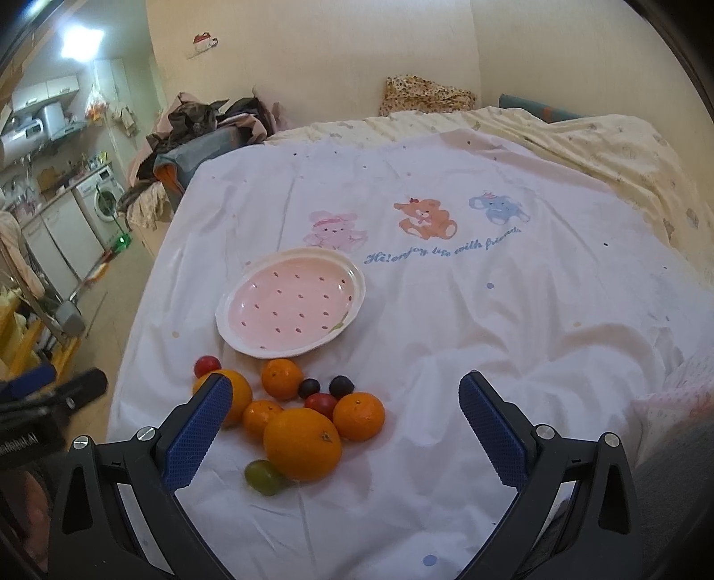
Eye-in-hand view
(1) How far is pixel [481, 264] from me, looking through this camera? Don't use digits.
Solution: three hundred fifty-six millimetres
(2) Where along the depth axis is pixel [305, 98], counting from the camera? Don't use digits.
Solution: one thousand three hundred thirty-eight millimetres
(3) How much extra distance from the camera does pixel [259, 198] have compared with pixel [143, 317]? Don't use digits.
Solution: two hundred thirty-six millimetres
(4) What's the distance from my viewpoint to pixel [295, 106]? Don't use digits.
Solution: one thousand three hundred fifty-four millimetres
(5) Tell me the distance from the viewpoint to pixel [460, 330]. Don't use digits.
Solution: two hundred eighty-nine millimetres
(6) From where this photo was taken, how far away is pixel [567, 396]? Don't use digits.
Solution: one hundred eighty-eight millimetres
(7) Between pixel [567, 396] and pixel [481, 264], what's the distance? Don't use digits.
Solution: two hundred twenty-one millimetres
